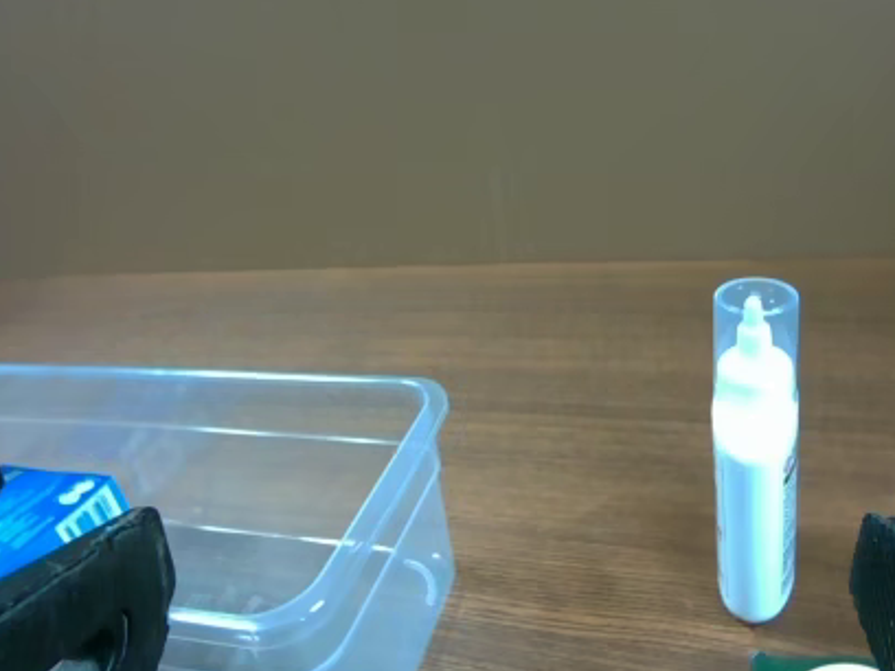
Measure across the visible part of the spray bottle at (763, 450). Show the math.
Physical size ≈ 2.8 cm
Endpoints: (715, 450), (794, 451)
Size in pixels = √((794 − 715)² + (451 − 450)²) = 79 px
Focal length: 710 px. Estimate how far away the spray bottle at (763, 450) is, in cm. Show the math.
Distance from the camera = focal length × physical size / size in pixels = 710 × 2.8 / 79 = 25.2 cm
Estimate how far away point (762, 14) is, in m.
0.528
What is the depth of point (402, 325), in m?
0.584
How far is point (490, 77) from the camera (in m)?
0.598
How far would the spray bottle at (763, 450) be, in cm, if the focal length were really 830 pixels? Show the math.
Distance from the camera = focal length × physical size / size in pixels = 830 × 2.8 / 79 = 29.4 cm
